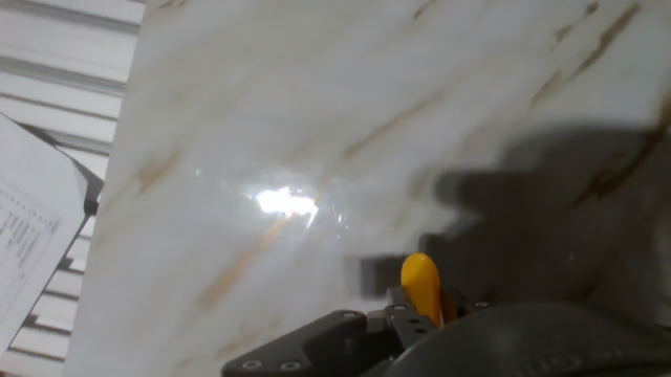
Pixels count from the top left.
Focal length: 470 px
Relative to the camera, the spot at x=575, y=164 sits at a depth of 34.1 centimeters.
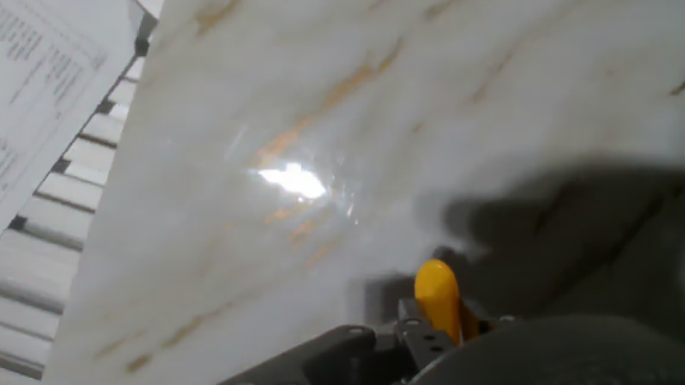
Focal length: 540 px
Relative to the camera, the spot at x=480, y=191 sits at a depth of 36.0 centimeters.
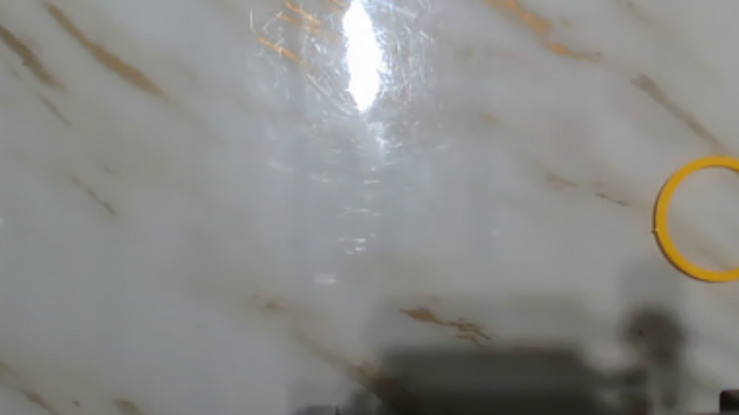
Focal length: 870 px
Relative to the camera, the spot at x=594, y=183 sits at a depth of 42.7 centimeters.
